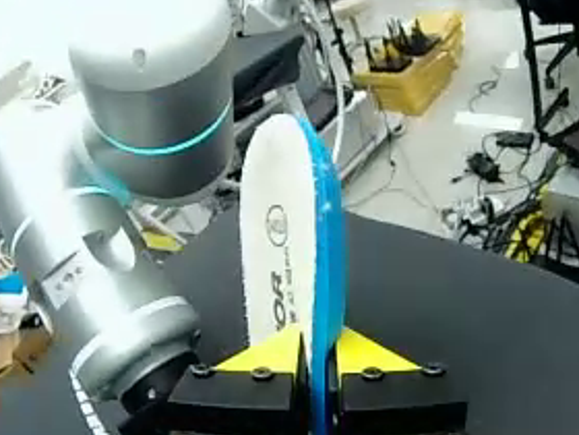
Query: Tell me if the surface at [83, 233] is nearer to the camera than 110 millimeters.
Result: No.
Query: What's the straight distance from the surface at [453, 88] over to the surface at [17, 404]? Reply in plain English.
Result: The 3D distance between the surface at [453, 88] and the surface at [17, 404] comes to 2445 millimeters.
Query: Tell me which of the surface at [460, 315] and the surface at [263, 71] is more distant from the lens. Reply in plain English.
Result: For the surface at [460, 315] versus the surface at [263, 71], the deeper object is the surface at [263, 71].
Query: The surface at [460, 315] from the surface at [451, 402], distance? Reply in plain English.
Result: The surface at [460, 315] and the surface at [451, 402] sit about 310 millimeters from each other.
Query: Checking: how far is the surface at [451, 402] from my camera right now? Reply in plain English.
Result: Relative to the camera, the surface at [451, 402] sits at a depth of 76 millimeters.
